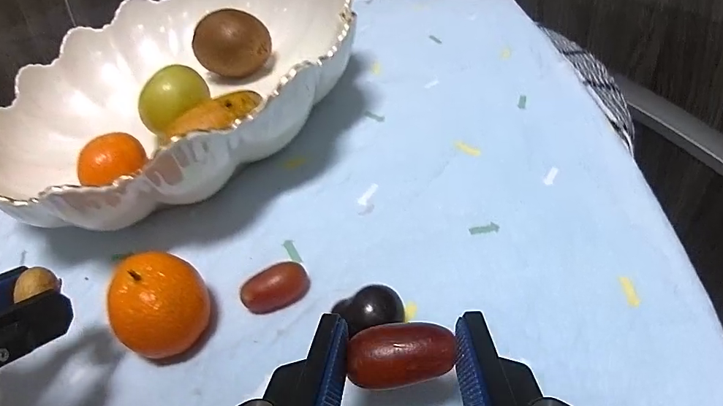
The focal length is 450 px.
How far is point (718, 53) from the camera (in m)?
0.283
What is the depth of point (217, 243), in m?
0.215
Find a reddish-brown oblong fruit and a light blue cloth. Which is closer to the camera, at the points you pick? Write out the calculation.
Reddish-brown oblong fruit: pixel (387, 355), depth ≈ 11.4 cm
Light blue cloth: pixel (456, 122), depth ≈ 26.5 cm
Comparison: 11.4 < 26.5
Closer to the camera: reddish-brown oblong fruit
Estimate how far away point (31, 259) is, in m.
0.213
